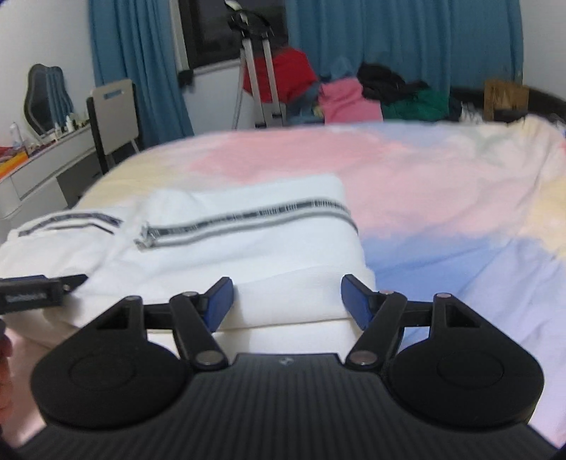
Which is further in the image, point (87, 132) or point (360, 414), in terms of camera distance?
point (87, 132)

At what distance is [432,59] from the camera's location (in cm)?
102.5

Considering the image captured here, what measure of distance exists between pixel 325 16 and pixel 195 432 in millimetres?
1395

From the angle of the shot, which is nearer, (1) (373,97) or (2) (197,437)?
(2) (197,437)

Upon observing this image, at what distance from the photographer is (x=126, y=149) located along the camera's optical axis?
48.10 inches

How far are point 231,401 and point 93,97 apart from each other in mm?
1281

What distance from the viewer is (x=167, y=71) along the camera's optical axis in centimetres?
123.3

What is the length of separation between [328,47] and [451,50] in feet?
2.236

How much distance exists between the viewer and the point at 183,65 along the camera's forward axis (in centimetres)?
128.9

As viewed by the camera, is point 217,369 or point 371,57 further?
point 371,57

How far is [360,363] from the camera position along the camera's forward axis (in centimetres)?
5.5

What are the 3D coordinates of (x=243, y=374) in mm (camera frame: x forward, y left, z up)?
(52, 10, -34)

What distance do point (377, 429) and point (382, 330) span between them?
34 mm

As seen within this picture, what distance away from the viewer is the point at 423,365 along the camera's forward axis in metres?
0.049

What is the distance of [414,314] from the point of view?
0.267 feet

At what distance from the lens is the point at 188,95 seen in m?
1.376

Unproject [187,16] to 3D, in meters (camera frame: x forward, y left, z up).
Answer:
(1.131, 0.613, 1.247)

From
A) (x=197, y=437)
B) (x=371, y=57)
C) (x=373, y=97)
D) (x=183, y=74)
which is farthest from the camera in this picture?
(x=183, y=74)

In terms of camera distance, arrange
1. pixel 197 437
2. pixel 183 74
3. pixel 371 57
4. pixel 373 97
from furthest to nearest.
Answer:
pixel 183 74
pixel 371 57
pixel 373 97
pixel 197 437

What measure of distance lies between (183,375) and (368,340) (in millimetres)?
48

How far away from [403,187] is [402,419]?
311 millimetres

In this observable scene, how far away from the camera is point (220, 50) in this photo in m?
1.267

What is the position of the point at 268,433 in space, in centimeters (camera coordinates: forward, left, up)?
(3.7, 0.4, -3.9)
